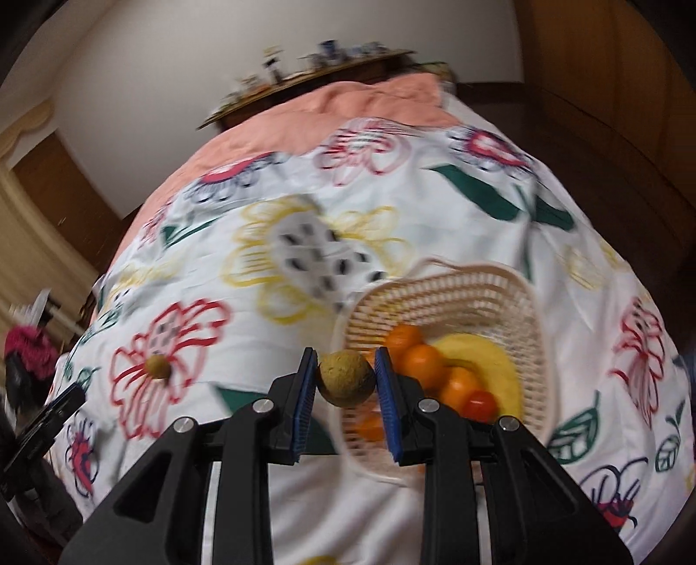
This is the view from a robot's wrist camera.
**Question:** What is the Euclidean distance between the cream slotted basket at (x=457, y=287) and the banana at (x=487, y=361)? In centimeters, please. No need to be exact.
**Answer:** Around 7 cm.

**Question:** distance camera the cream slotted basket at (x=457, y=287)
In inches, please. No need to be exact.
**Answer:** Around 9 in.

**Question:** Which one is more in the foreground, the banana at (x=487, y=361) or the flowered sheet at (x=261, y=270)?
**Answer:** The banana.

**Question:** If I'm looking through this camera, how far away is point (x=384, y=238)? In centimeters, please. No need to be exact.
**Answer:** Around 32 cm.

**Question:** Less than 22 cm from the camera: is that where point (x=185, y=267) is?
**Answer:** No.

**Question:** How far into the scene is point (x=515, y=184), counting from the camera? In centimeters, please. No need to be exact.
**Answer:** Around 32 cm.

